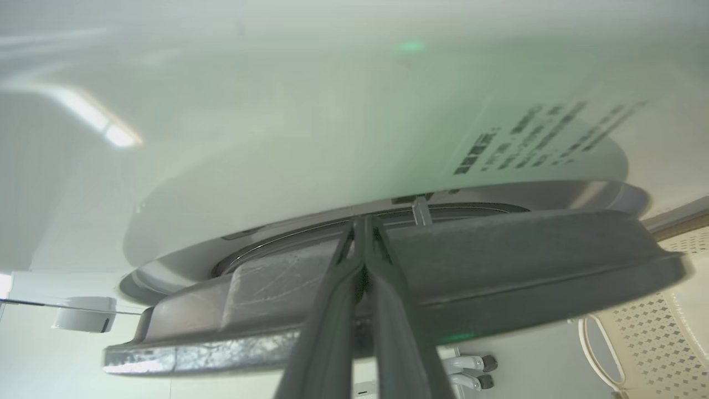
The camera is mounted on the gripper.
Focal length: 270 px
- How far is point (140, 117) from me, looking through this camera? In cm, please.
- About 5.9 cm.
- the depth at point (623, 352)? In cm, please.
- Somewhere near 37.7 cm.
- How far into the scene is point (204, 198), counting from the camera? In cm, please.
- Close to 8.6 cm.
- Point (143, 126) closer than 11 cm to the lens?
- yes
- What's the distance from my viewpoint to point (637, 367)? In cm, please.
- 36.7 cm.
- Give me the range from the camera to point (329, 97). In cm, please.
- About 6.2 cm from the camera.
- I need to know if point (158, 134) is closer than 3 cm to the camera.
- no
- Estimate the true distance between point (204, 198) and point (143, 126). In cm, please.
- Somewhere around 2.9 cm.
